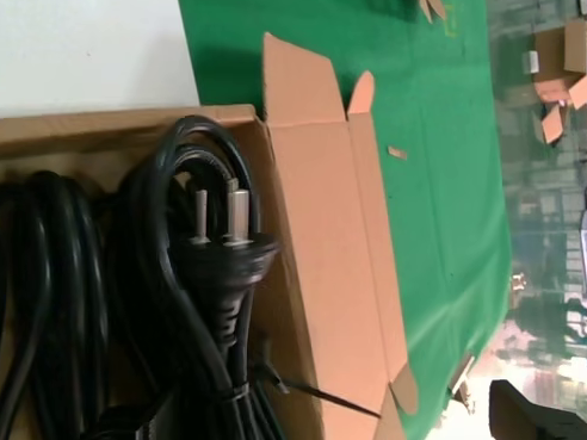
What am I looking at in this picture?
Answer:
An open cardboard box holding coiled black cables and a plug with metal prongs, on a green surface with a white area beside it and a cluttered space in the background.
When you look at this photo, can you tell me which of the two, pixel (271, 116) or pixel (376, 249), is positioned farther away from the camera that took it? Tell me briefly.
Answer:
Probably pixel (376, 249).
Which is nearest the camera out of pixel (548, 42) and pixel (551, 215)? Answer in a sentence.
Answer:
Pretty sure it's pixel (548, 42).
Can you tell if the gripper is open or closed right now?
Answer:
No, not enough of the gripper is plain to see to tell whether it's open or closed.
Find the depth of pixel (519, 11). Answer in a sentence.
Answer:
Its depth is about 3384 millimetres.
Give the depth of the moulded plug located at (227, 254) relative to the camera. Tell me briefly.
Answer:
Approximately 149 millimetres.
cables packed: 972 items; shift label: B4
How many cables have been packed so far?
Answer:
972 cables have been packed so far.
